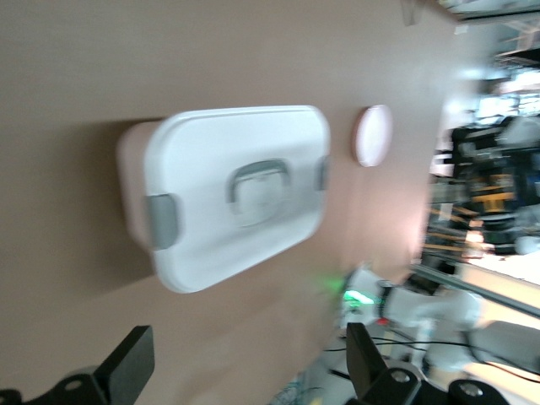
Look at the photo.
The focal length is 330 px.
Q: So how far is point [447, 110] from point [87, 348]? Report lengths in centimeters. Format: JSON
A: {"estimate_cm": 163}
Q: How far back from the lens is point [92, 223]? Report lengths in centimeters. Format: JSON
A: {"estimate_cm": 46}
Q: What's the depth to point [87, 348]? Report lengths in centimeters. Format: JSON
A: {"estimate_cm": 50}
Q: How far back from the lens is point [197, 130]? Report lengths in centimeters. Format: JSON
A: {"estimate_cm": 38}
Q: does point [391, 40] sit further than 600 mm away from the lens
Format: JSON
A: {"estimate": true}
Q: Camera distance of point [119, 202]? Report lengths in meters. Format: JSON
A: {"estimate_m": 0.49}
